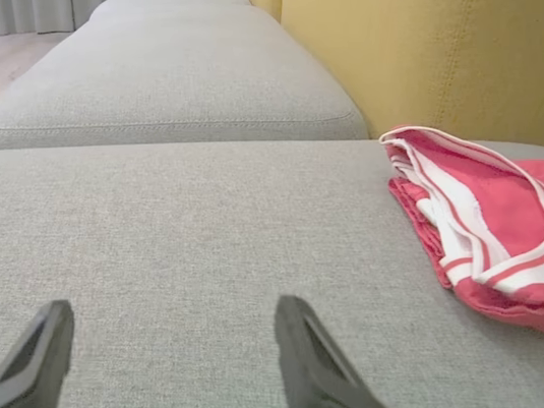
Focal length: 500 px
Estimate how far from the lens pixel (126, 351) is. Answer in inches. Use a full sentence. The camera sees pixel (126, 351) at a depth of 8.3 inches.
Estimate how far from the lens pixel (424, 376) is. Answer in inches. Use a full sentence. The camera sees pixel (424, 376) at a depth of 8.6 inches.
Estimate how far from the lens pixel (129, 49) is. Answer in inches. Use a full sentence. The camera sees pixel (129, 49) at a depth of 35.9 inches.
